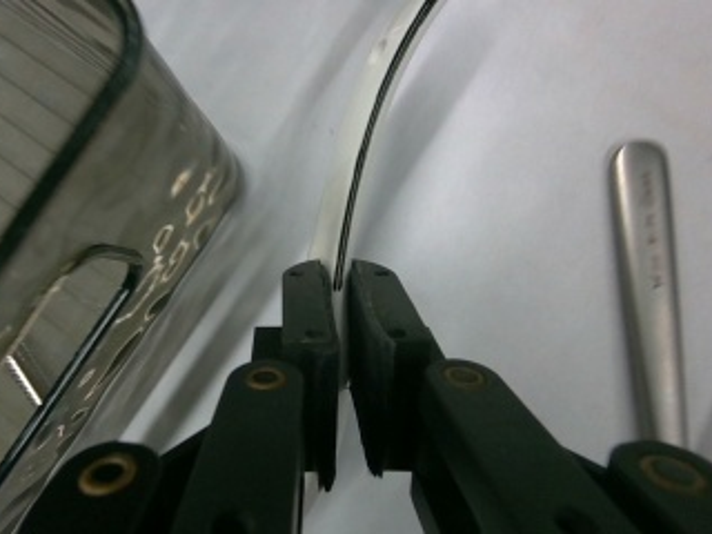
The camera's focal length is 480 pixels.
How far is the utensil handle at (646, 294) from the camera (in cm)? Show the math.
Real span ≈ 1.4 cm
Endpoints: (622, 296), (678, 292)
Apparent span = √((678 - 622)² + (296 - 292)²) = 56 px
Distance = focal length · real span / apparent span = 480 · 1.4 / 56 = 12.0 cm
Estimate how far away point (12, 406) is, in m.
0.142
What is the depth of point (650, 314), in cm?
12.3
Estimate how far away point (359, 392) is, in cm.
9.1
